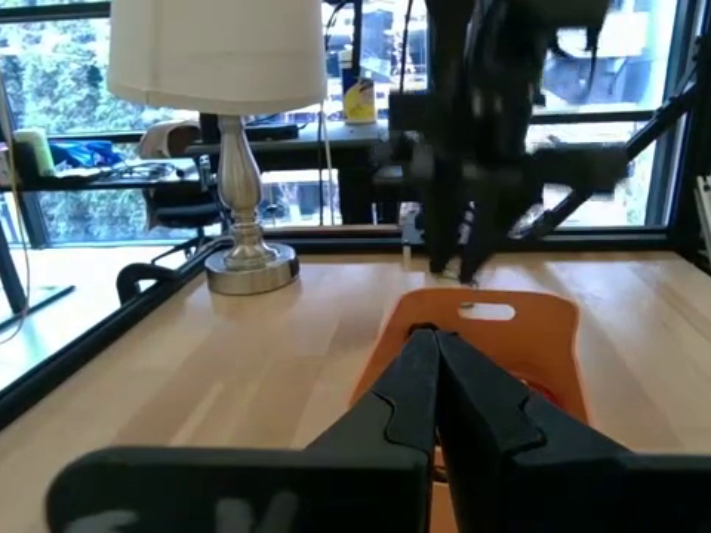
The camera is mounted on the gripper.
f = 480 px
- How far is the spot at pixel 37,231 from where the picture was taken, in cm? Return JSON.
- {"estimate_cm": 361.3}
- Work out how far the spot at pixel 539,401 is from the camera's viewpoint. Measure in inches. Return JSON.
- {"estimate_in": 2.8}
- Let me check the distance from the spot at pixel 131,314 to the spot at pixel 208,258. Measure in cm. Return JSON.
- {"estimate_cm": 18.7}
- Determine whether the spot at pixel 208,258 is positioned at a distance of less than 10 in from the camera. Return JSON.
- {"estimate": false}
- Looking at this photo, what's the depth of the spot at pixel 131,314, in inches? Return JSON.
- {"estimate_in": 22.7}
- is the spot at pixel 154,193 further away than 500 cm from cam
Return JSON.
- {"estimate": false}
